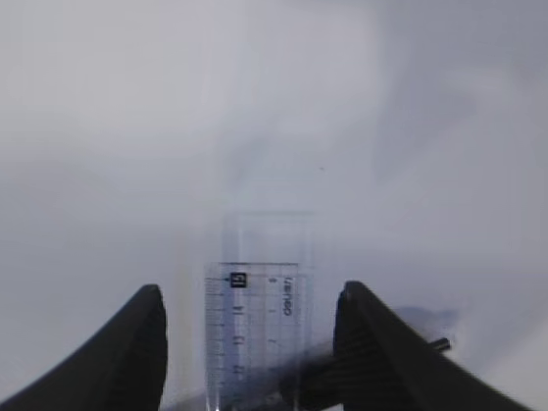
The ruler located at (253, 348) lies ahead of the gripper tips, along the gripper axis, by 28 mm.
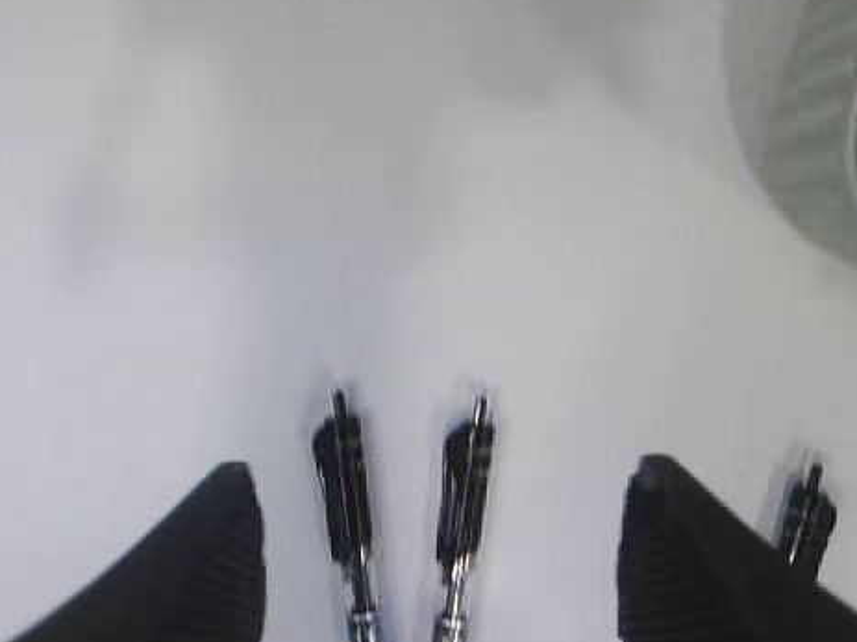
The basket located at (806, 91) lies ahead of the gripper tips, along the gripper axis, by 152 mm.
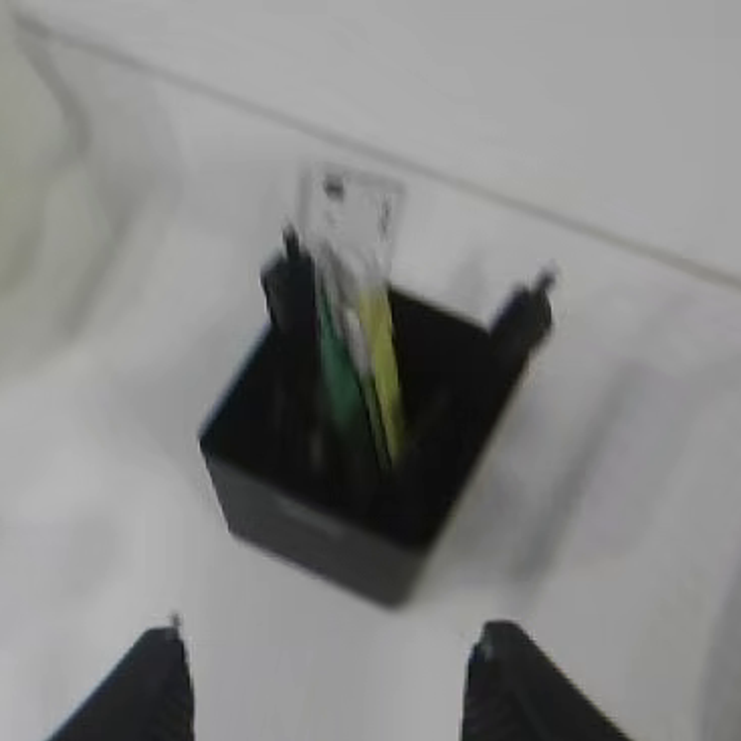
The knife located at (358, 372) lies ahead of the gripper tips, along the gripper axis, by 187 mm.
